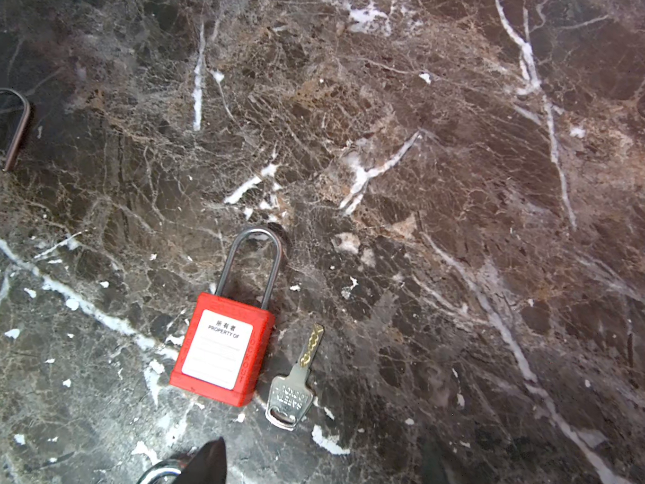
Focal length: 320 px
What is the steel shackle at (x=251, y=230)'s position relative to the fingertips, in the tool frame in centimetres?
3.8 to the left, 2.5 up, 11.3 forward
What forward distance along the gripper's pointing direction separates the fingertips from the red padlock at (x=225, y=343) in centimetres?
6.7
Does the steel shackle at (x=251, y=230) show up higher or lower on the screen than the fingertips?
higher
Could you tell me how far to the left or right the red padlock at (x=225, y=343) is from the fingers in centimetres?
4.6 to the left
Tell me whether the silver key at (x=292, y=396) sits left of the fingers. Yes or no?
yes
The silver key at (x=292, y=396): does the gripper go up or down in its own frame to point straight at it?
down
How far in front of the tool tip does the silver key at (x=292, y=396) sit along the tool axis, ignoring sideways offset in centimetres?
6.2
